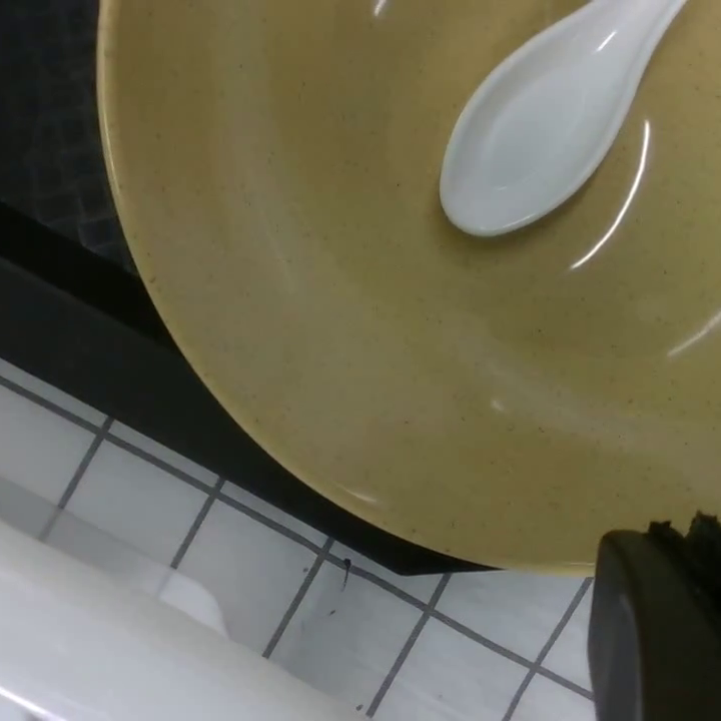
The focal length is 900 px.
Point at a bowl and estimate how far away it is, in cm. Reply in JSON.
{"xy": [390, 329], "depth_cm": 24.5}
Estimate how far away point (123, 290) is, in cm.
25.9
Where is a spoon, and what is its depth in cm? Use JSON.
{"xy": [531, 161], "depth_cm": 25.3}
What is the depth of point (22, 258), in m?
0.251
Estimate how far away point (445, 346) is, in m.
0.252
